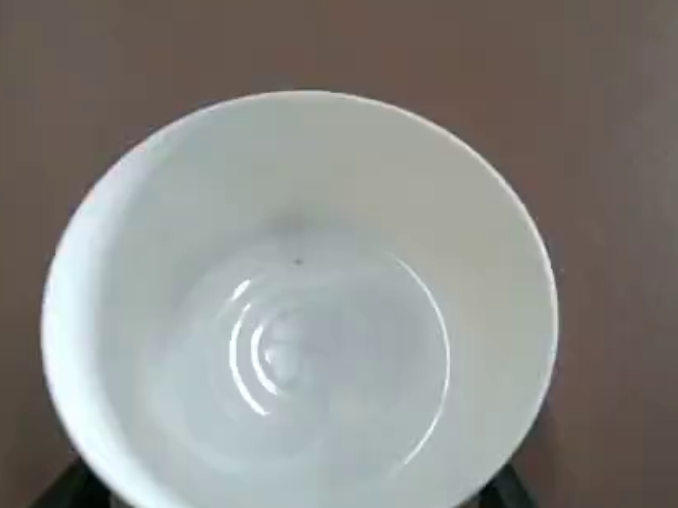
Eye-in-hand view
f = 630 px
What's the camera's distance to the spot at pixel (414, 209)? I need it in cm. Its depth is about 18.1 cm.
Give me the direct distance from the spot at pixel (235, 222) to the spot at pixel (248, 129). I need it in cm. It comes to 2.8 cm.
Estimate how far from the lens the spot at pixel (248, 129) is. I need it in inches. 6.9 in, roughly.
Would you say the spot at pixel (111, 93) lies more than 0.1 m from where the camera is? yes
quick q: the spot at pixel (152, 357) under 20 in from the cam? yes
